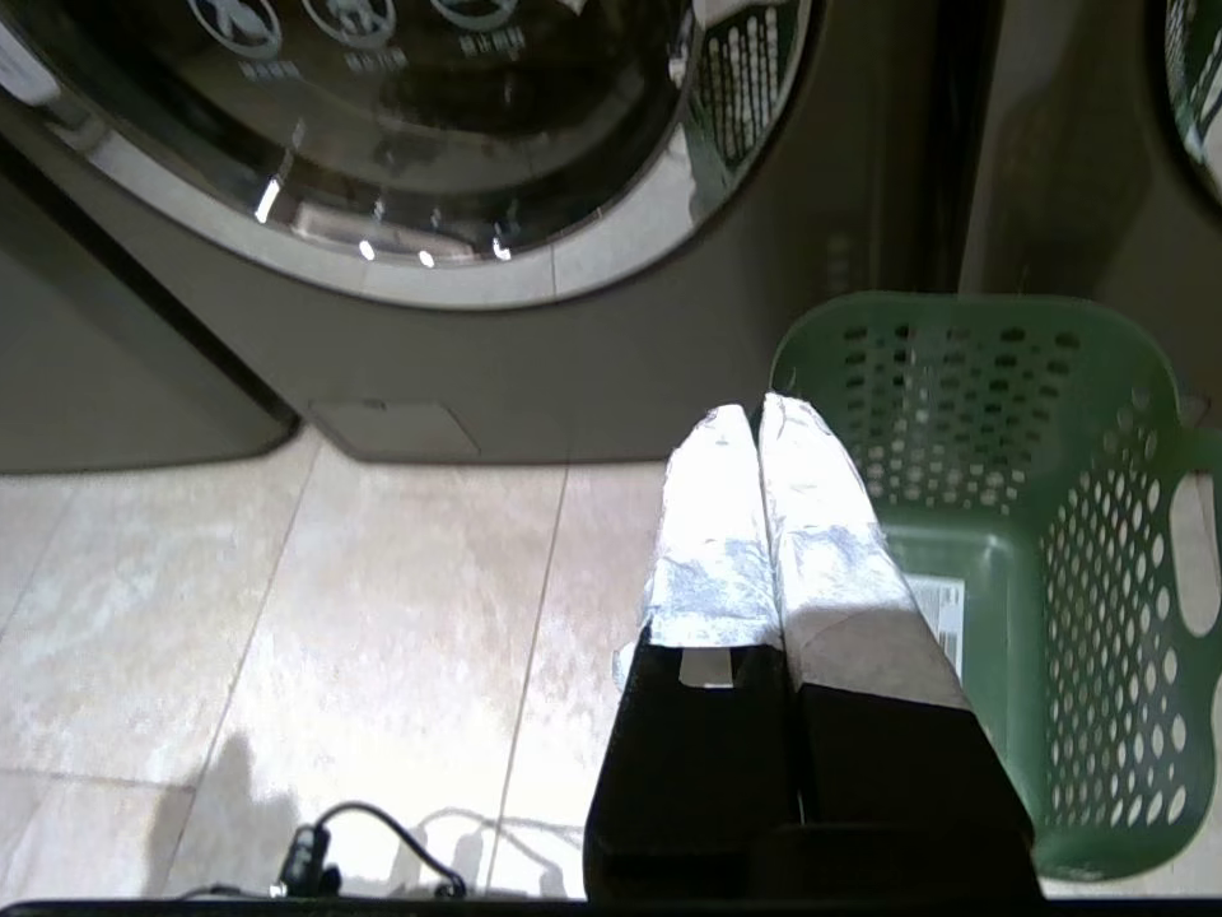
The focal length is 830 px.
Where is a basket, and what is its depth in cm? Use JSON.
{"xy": [993, 403], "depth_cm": 69.5}
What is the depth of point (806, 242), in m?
0.638
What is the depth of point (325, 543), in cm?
96.0
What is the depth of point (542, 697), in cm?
82.4
